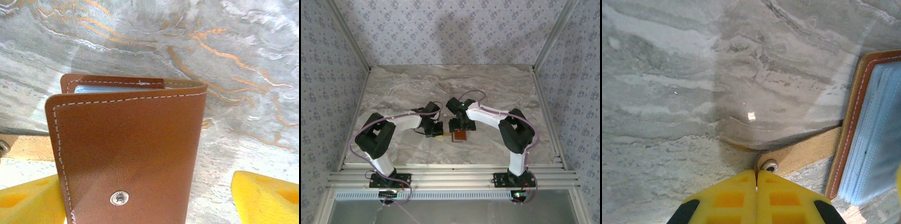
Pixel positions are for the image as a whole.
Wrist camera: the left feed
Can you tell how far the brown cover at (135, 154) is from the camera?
7.8 cm.

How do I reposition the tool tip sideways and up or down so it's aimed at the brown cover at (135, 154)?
Approximately 0.7 cm left and 2.2 cm up.

